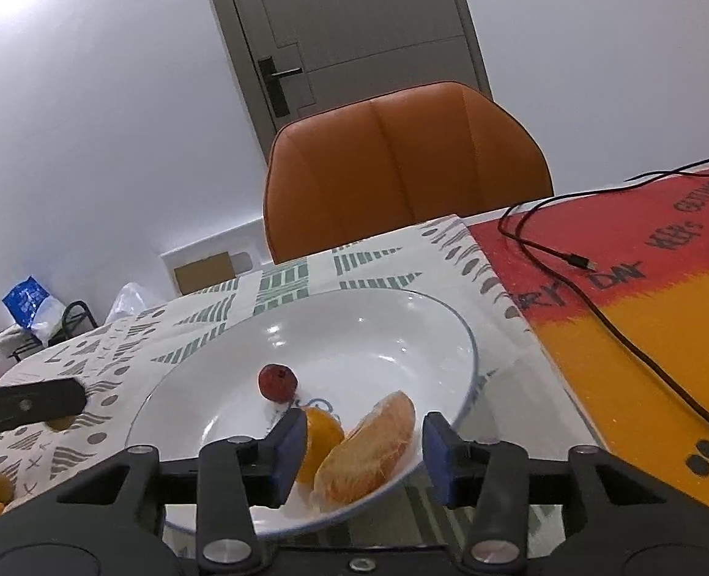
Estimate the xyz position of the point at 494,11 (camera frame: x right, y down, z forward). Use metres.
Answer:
(0.458, -0.927, 1.269)

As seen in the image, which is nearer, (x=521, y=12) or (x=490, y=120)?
(x=490, y=120)

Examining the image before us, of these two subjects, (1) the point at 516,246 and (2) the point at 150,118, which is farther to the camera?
(2) the point at 150,118

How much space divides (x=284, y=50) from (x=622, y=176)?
4.013 feet

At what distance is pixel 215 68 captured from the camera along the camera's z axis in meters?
1.519

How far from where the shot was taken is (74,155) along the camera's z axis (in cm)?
158.6

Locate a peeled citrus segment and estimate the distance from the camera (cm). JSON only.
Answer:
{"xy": [371, 458], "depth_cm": 19.1}

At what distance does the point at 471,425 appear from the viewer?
225mm

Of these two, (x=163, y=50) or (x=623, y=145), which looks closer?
(x=623, y=145)

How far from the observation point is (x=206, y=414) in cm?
28.7

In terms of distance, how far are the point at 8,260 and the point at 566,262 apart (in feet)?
7.514

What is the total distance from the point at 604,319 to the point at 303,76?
1.557m

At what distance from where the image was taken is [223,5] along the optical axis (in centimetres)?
142.3

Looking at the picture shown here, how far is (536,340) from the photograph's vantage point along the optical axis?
24.2 centimetres

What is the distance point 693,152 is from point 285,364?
818mm

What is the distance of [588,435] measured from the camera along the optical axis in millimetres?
178

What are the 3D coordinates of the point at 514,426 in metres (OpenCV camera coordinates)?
(0.080, 0.068, 0.210)

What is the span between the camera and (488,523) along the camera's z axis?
62 millimetres

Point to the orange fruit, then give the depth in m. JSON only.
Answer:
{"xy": [320, 443], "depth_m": 0.208}
